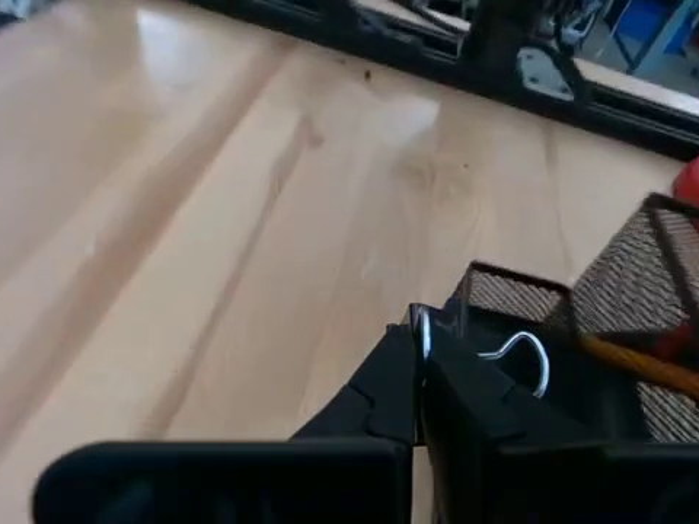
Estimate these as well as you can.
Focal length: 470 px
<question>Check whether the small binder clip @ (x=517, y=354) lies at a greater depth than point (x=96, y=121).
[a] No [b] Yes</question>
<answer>[a] No</answer>
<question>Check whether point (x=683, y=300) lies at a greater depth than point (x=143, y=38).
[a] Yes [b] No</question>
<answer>[b] No</answer>
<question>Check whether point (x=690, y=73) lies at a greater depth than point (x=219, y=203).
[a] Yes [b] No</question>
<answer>[a] Yes</answer>
